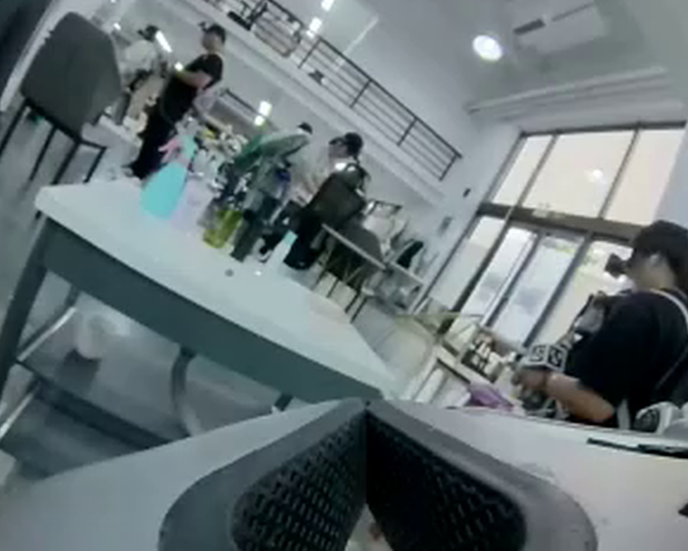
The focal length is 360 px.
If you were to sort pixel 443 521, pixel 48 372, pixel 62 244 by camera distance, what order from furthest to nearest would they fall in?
pixel 48 372 > pixel 62 244 > pixel 443 521

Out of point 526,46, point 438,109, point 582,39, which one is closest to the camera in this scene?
point 582,39

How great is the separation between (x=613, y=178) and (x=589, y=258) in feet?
3.865

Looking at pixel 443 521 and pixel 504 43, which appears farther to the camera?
pixel 504 43

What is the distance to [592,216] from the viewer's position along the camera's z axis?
403.6cm

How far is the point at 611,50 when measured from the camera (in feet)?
11.649

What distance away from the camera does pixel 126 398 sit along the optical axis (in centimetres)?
69.0

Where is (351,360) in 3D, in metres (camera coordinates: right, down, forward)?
(0.012, 0.154, 0.640)

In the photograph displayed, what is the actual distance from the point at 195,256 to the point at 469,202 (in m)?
6.135

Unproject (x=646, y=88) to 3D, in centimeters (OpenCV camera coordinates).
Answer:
(384.6, -224.6, 327.3)

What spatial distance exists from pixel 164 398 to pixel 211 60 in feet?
8.983

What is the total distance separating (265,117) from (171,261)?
5.543 m

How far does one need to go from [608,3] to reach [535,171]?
9.041 ft

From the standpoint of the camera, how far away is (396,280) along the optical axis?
5.676 m

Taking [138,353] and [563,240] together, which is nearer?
[138,353]

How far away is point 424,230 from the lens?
6.570 meters

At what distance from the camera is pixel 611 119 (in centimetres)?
414.1

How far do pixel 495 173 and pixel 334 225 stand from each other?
468.2 centimetres

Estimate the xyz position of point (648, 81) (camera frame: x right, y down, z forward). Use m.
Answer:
(3.789, -2.280, 3.157)

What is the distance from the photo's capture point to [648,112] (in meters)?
3.538

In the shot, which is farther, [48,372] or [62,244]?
[48,372]

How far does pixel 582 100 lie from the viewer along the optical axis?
14.071 feet

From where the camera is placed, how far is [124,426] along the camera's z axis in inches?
25.33
